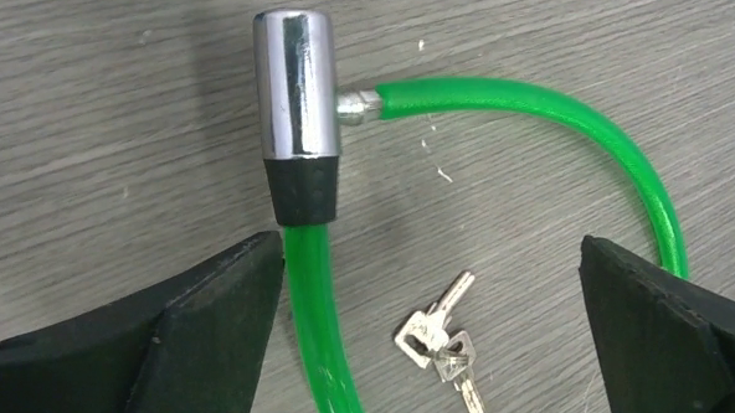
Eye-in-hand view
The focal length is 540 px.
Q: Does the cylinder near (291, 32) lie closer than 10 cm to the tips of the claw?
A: yes
